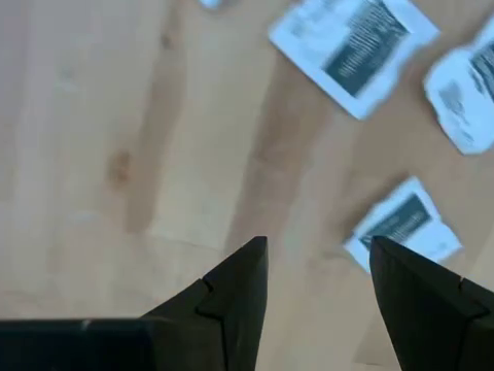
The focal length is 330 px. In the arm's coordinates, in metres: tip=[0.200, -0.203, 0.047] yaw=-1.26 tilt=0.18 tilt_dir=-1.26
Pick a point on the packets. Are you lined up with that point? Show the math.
Packets: at (403, 221)
Going straight down, the gripper lands at: (288, 191)
Offset right in the image ≈ 0.060 m
Offset up in the image ≈ -0.019 m
Image right, in the arm's axes = (cos(yaw), sin(yaw)) = (cos(-1.26), sin(-1.26)) = (0.306, -0.952)
Image up, in the arm's axes = (-sin(yaw), cos(yaw)) = (0.952, 0.306)
Move = offset right × image right + offset up × image up = 0.060 × (0.306, -0.952) + (-0.019) × (0.952, 0.306) = (0.000, -0.063) m
Goal = tip + move = (0.200, -0.203) + (0.000, -0.063) = (0.200, -0.266) m
Length of the move = √(0.000² + (-0.063)²) = 0.063 m
Lined up (within 0.02 m)? 0.063 ≥ 0.02, so no
